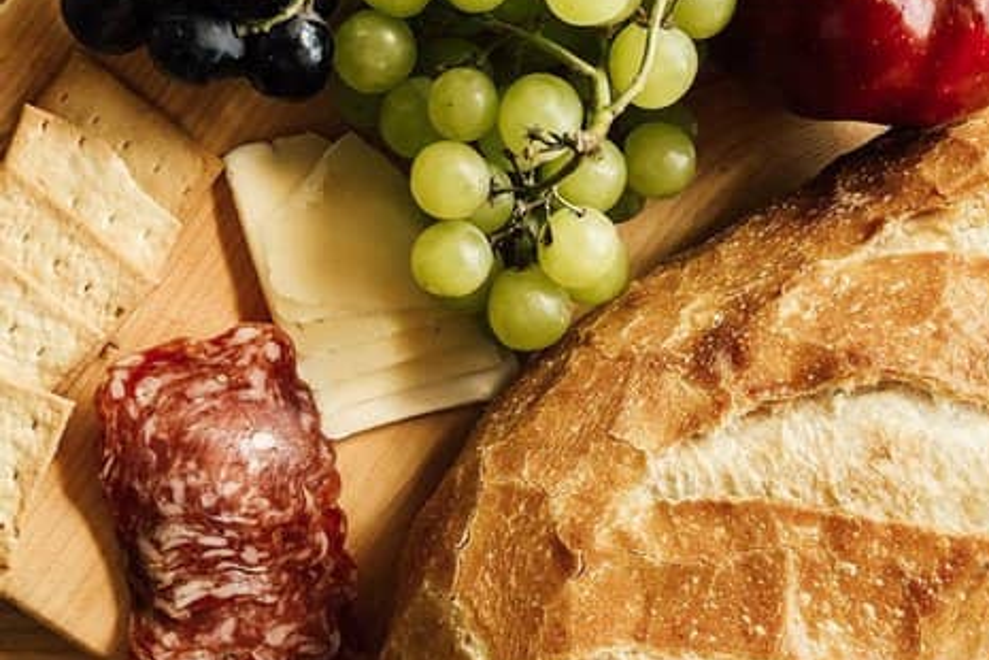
Question: At what distance from the camera does the cracker at (132,133) appear in inches? Round it.
Answer: Approx. 27 in.

Question: How far into the scene is the spot at (949,77), counting from the camera in inches? Round it.
Answer: Approx. 27 in.

Question: Distance, the spot at (252,595) to the cracker at (132,133) in inches? Round it.
Answer: Approx. 5 in.

Question: depth from camera for the crusty bread crust at (794,516)
Answer in inches. Round it.
Answer: Approx. 27 in.

Question: Estimate the camera's range to the spot at (762,162). Answer in inches. Round it.
Answer: Approx. 29 in.

